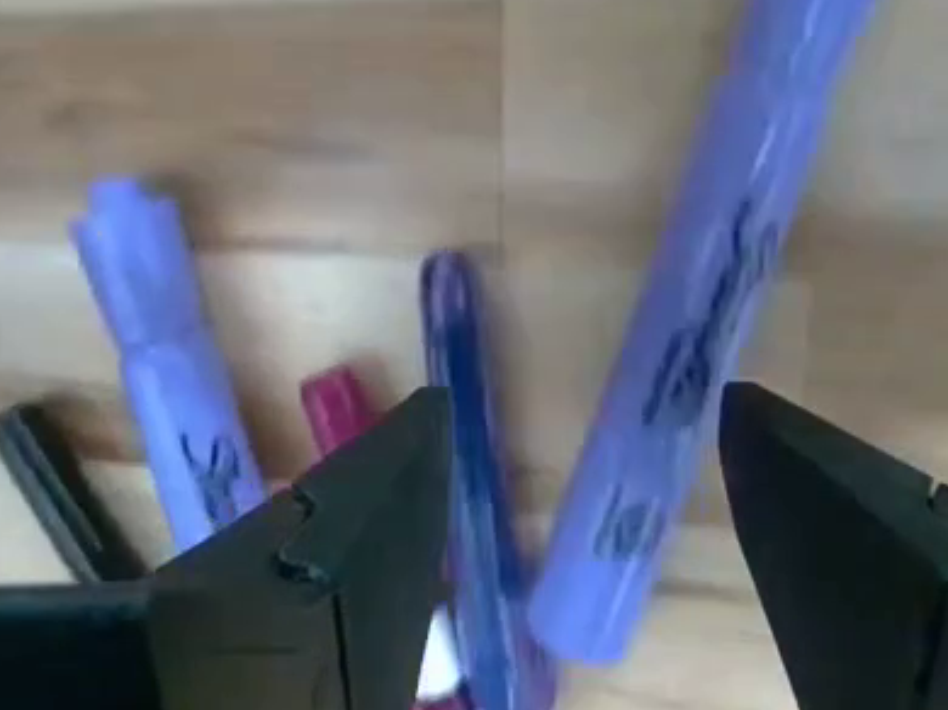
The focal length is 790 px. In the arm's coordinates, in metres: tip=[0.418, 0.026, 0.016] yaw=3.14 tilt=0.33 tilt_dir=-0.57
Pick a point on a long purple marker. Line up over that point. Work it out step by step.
Long purple marker: pixel (701, 280)
Where the gripper would land: (609, 393)
Gap right in the image ≈ 0.012 m
Gap up in the image ≈ 0.018 m
Image right, in the arm's axes = (cos(yaw), sin(yaw)) = (cos(3.14), sin(3.14)) = (-1.000, 0.002)
Image up, in the arm's axes = (-sin(yaw), cos(yaw)) = (-0.002, -1.000)
Move = gap right * image right + gap up * image up = 0.012 * (-1.000, 0.002) + 0.018 * (-0.002, -1.000) = (-0.012, -0.018) m
New position = tip + move = (0.418, 0.026) + (-0.012, -0.018) = (0.406, 0.008) m
Length of the move = sqrt((-0.012)^2 + (-0.018)^2) = 0.022 m
Already lined up (within 0.02 m)? 0.022 >= 0.02, so no
